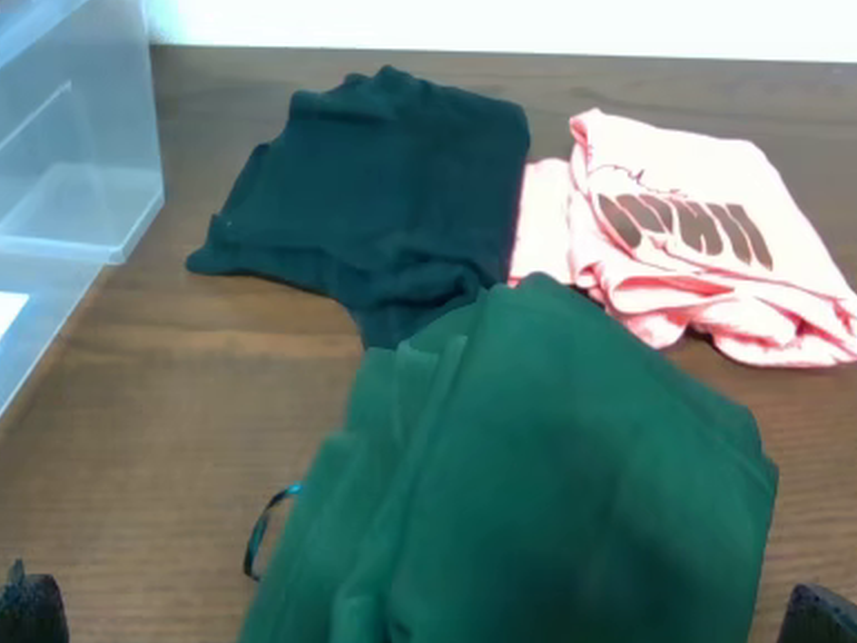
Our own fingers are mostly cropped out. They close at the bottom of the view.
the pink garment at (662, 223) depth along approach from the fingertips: 251 mm
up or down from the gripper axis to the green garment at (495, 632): down
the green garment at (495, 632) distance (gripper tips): 81 mm
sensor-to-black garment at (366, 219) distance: 363 mm
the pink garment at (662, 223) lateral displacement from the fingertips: right: 106 mm
